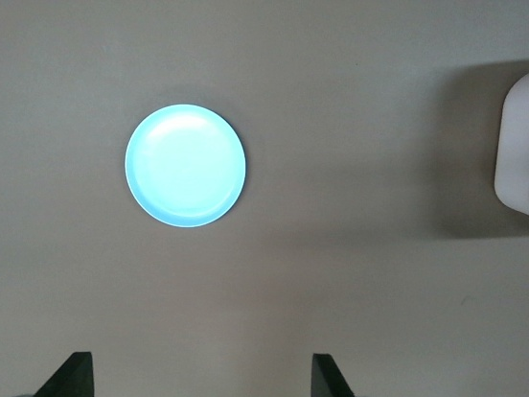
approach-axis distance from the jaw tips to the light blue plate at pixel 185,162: 0.422 meters
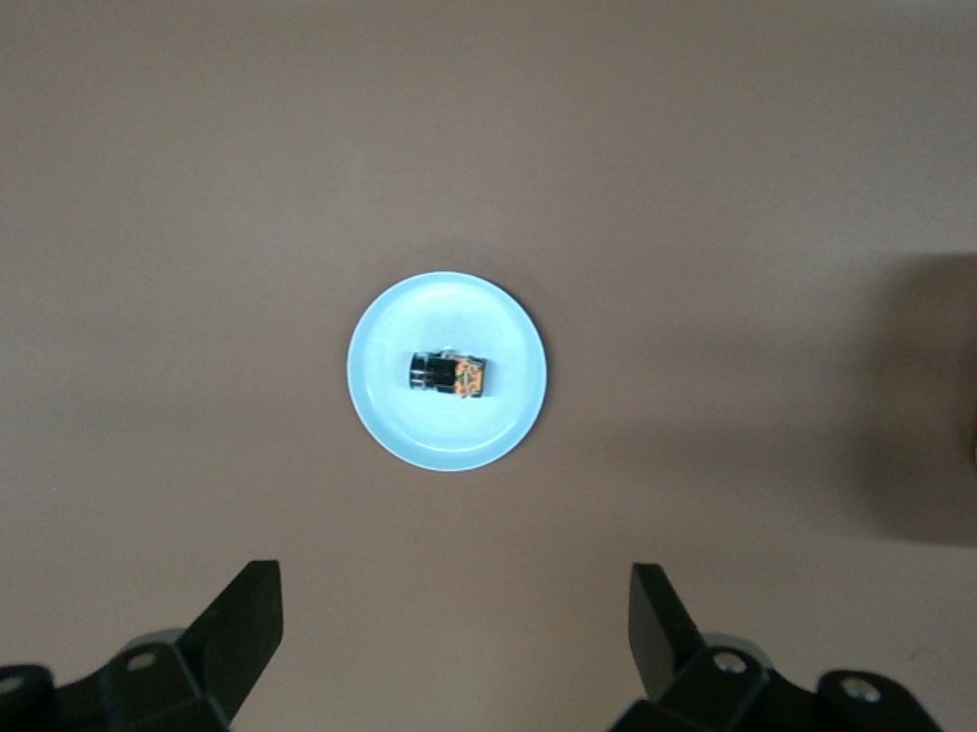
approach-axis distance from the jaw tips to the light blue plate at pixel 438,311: 0.390 meters
